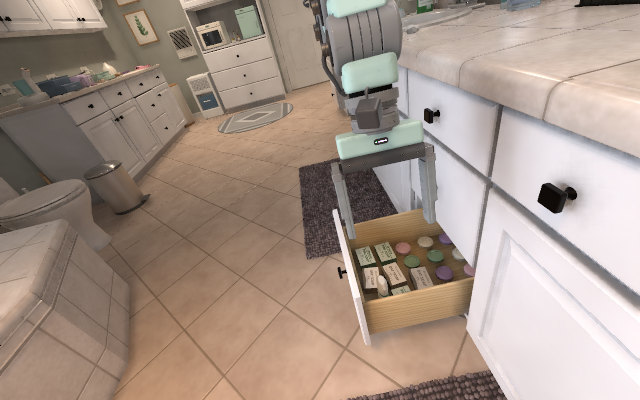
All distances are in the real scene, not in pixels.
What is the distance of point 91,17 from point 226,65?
1.422m

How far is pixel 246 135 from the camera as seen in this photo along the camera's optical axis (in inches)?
119.62

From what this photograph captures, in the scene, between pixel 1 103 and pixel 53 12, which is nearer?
pixel 1 103

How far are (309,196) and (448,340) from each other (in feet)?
3.566

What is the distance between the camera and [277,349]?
96.4cm

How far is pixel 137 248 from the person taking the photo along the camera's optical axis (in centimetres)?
168.5

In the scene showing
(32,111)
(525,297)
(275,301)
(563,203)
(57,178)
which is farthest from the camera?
(57,178)

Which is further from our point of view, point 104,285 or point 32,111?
point 32,111

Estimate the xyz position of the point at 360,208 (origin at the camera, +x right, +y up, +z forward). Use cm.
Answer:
(22.7, -4.8, 149.7)

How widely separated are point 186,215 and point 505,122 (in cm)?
192.8

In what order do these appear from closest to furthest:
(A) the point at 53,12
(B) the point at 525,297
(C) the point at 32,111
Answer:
(B) the point at 525,297, (C) the point at 32,111, (A) the point at 53,12

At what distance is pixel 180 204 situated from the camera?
6.683ft

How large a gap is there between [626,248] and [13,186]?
307.3 centimetres

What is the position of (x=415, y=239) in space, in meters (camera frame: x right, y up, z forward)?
(0.386, -0.160, 1.079)

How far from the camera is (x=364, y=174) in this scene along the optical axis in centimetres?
177.8

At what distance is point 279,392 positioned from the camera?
2.789 feet

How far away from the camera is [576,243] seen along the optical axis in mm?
346

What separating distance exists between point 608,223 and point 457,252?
2.313 feet

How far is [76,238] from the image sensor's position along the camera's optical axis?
3.866 feet

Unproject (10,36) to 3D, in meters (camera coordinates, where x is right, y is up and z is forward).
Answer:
(-2.511, 1.326, 2.164)

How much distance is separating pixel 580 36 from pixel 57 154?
3.021 m

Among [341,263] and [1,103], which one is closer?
[341,263]

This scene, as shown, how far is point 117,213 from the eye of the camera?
82.86 inches
